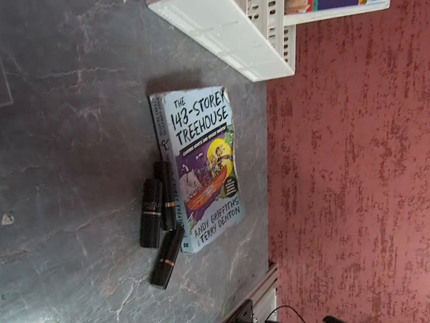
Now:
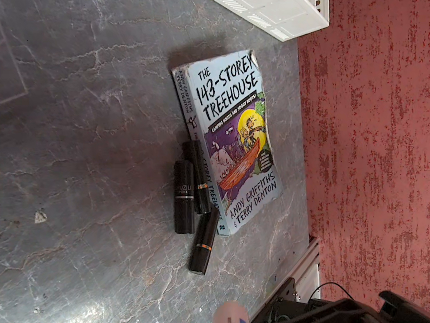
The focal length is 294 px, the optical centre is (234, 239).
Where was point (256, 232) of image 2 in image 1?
[218, 253]
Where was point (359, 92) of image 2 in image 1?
[319, 134]
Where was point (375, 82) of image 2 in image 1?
[333, 127]
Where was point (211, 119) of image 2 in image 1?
[182, 143]
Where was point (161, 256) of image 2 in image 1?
[124, 267]
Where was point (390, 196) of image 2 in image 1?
[342, 230]
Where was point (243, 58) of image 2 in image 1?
[216, 93]
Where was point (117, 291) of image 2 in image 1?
[77, 299]
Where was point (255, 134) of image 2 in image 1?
[223, 162]
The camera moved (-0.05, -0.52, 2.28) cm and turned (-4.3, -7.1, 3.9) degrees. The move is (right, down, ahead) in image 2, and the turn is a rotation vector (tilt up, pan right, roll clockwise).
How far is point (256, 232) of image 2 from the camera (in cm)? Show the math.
Match in image 1: (218, 253)
Lens distortion: small
Without the rotation = (218, 253) rotated by (4.3, 7.1, -3.9) degrees = (255, 231)
Parallax in x = 255 - 256 = -1 px, too small to triangulate
Depth by eye ≈ 50.1 cm
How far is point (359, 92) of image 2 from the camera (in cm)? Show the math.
Match in image 1: (319, 134)
Lens distortion: small, but non-square pixels can throw off triangulation
Depth by eye ≈ 65.7 cm
